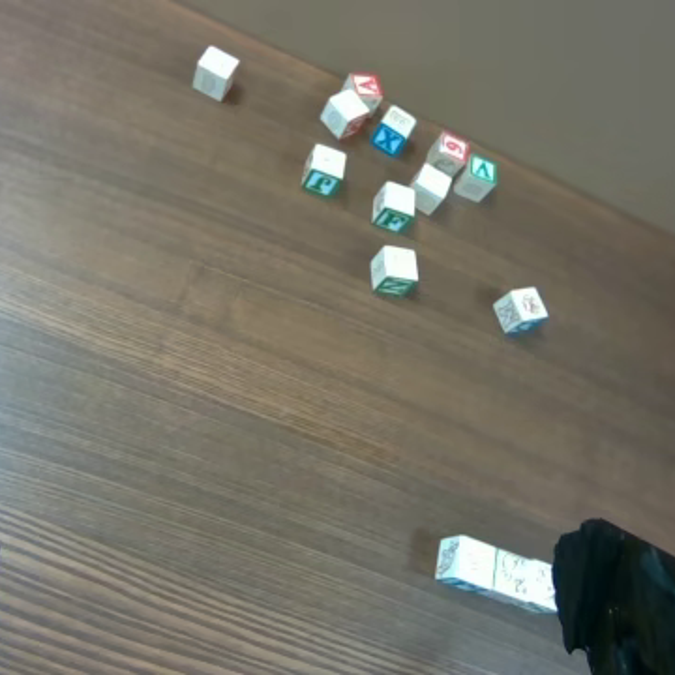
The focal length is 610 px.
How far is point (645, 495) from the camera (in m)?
0.538
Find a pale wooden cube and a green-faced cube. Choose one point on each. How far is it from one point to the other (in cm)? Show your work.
Pale wooden cube: pixel (432, 184), depth ~ 57.6 cm
Green-faced cube: pixel (394, 263), depth ~ 52.2 cm
Offset in the image plane ~ 9.4 cm
Depth offset = 57.6 - 52.2 = 5.4 cm
Distance = sqrt(offset in the image plane**2 + depth offset**2) = sqrt(9.4**2 + 5.4**2) = 10.8 cm
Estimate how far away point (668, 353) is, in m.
0.624
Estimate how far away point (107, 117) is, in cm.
53.2
